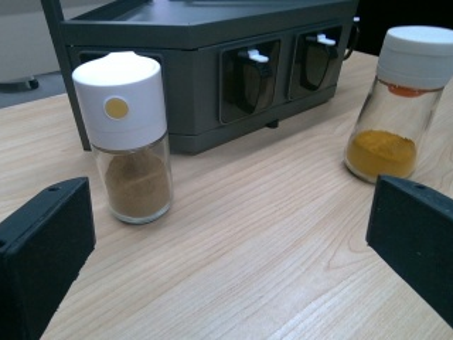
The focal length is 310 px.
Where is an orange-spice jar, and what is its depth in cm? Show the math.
Pixel: (405, 102)
Edge pixels: (371, 88), (433, 115)
Apparent size = sqrt((433 - 371)^2 + (115 - 88)^2) = 68 px
Physical size ≈ 6.2 cm
Depth = focal length * physical size / apparent size = 310 * 6.2 / 68 = 28.3 cm
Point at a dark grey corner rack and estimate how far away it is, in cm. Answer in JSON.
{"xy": [203, 43], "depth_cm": 32.0}
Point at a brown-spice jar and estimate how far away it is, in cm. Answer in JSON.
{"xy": [129, 139], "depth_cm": 23.7}
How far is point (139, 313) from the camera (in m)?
0.233
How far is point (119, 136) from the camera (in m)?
0.234
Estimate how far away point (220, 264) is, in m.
0.270
